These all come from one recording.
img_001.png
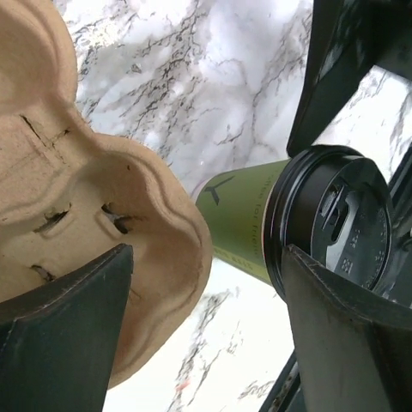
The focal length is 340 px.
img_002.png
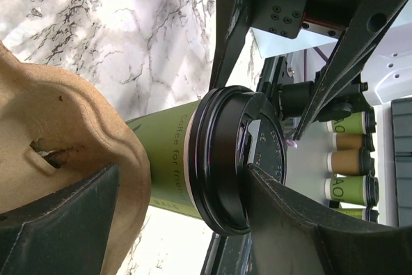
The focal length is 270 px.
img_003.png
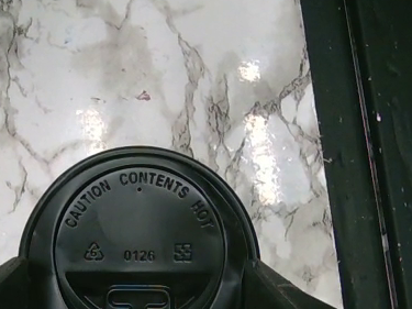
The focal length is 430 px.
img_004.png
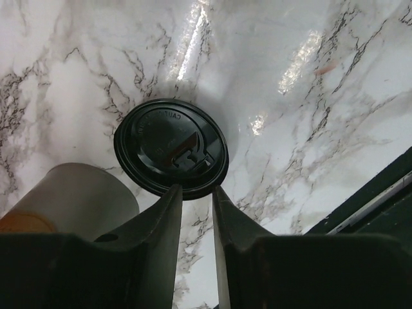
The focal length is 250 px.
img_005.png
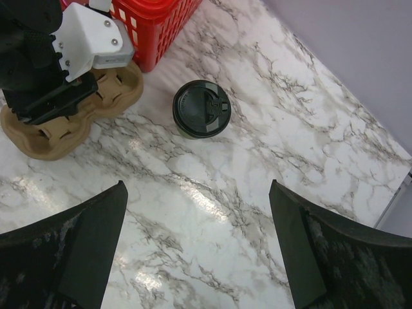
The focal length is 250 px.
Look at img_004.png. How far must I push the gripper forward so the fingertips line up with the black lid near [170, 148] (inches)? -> 2.3 inches.
